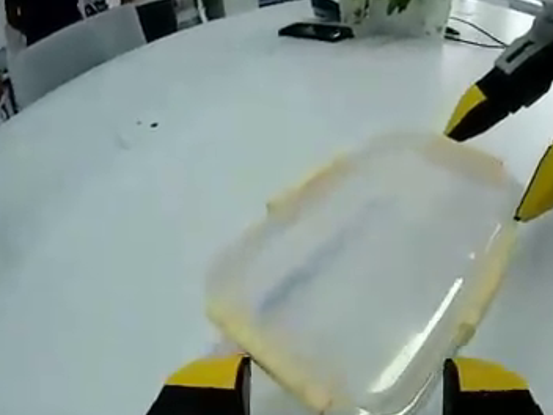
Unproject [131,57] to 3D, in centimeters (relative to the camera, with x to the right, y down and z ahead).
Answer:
(-41.2, -39.1, 77.4)

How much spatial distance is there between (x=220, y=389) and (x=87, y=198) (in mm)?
311

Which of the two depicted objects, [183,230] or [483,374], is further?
[183,230]

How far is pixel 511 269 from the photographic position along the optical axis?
19.3cm

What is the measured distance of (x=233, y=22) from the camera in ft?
2.911

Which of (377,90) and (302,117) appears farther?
(377,90)

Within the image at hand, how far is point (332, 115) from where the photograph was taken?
376mm

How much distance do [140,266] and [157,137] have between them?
0.200m

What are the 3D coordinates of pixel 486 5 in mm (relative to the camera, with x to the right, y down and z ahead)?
(950, -999, 1148)

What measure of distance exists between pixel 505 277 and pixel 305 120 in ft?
0.888

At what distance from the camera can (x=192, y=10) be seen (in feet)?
8.745

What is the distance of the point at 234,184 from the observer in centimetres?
30.2

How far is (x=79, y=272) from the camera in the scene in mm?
249

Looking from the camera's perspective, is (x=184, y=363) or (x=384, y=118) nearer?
(x=184, y=363)

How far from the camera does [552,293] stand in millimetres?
170

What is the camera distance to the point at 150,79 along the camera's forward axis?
583 millimetres

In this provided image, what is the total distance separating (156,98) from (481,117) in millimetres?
472
